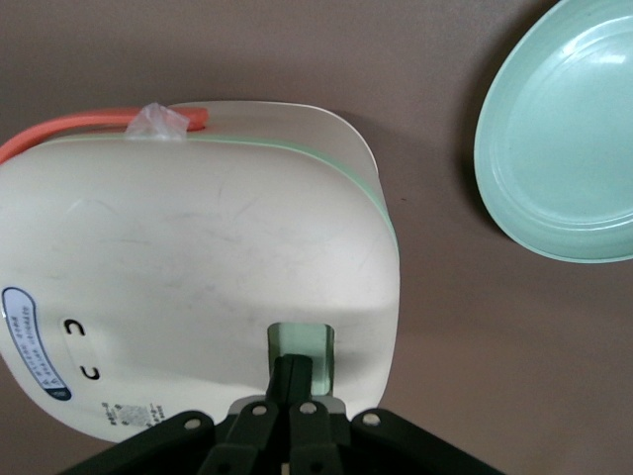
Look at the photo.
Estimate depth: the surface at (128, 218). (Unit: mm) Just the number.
132
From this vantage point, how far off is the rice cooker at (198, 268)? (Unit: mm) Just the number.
137
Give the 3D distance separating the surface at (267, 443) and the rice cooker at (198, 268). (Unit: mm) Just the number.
65
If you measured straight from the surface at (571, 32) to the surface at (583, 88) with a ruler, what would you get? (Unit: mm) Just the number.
39
